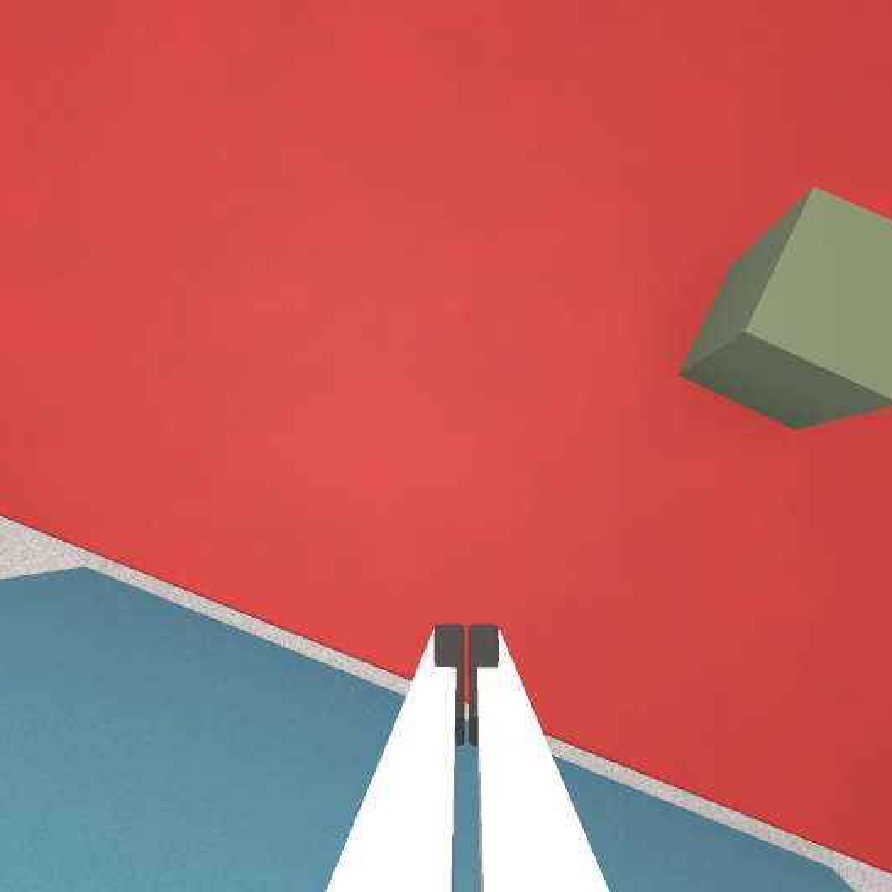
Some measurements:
Query: The cube at (x=818, y=317): left or right of the hand?
Result: right
Query: The surface at (x=794, y=821): left or right of the hand?
Result: right
Query: The surface at (x=825, y=462): left or right of the hand?
Result: right
